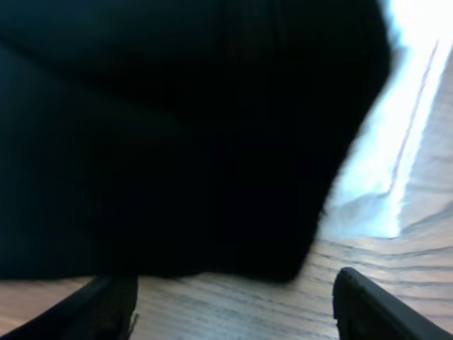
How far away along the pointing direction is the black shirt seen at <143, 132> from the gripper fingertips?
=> Estimated 8.4cm.
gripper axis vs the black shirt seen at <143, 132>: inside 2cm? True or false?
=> False.
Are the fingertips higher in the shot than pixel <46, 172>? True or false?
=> False.
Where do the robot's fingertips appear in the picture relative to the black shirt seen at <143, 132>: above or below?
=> The robot's fingertips appear below the black shirt seen at <143, 132> in the picture.
